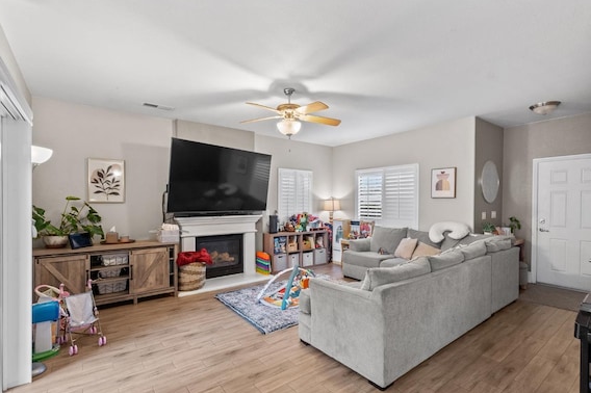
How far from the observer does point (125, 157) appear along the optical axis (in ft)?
15.3

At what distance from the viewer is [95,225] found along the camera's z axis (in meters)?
4.24

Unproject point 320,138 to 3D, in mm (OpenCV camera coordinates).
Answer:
(539, -1199, 6283)

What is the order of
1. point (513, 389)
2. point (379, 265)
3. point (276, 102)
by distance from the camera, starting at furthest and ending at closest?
point (379, 265)
point (276, 102)
point (513, 389)

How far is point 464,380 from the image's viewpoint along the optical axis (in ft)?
7.51

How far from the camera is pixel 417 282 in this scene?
95.0 inches

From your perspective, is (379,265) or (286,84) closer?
(286,84)

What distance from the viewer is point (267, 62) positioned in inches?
114

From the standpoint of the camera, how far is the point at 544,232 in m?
4.71

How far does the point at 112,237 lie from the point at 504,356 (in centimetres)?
477

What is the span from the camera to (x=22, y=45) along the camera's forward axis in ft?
8.78

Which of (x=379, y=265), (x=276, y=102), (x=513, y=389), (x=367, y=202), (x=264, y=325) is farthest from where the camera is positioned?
(x=367, y=202)

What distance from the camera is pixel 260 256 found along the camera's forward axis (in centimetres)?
581

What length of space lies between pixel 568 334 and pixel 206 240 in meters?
5.00

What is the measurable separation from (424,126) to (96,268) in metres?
5.39

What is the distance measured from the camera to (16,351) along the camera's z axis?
94.9 inches

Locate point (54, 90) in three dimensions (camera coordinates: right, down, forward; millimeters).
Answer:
(-2902, -1274, 3800)

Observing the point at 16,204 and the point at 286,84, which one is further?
the point at 286,84

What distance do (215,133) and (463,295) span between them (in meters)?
4.46

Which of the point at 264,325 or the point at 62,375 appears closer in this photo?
the point at 62,375

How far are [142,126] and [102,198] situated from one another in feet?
4.01

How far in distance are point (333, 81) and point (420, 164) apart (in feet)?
9.33

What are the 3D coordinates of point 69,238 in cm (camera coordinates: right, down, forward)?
(-282, 53, 388)
